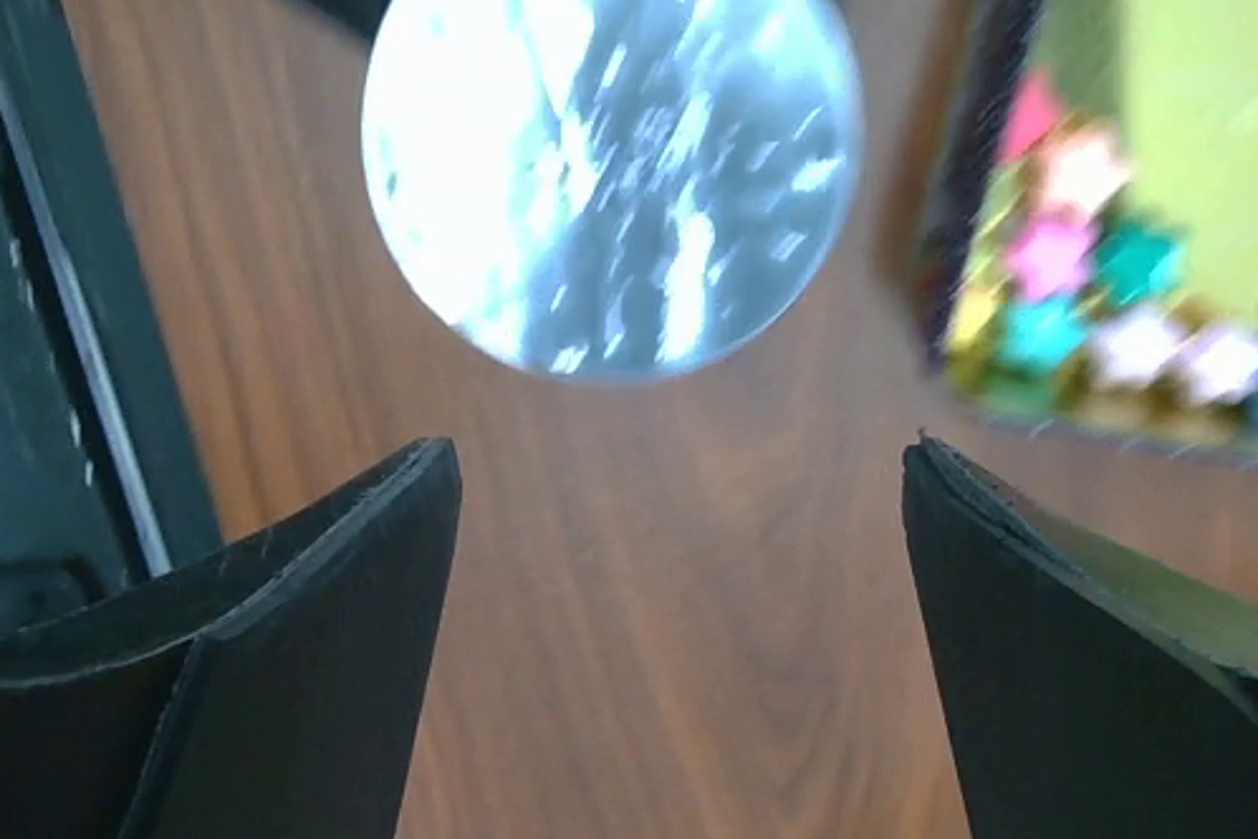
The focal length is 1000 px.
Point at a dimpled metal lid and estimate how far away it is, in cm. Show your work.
Position in the image: (610, 109)
Edges: (365, 125), (860, 125)
Apparent size = 860 - 365 = 495 px
Real size: about 8.5 cm
Distance = focal length * real size / apparent size = 1000 * 8.5 / 495 = 17.2 cm
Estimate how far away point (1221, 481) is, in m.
0.30
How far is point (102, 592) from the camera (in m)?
0.33
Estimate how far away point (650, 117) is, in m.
0.17
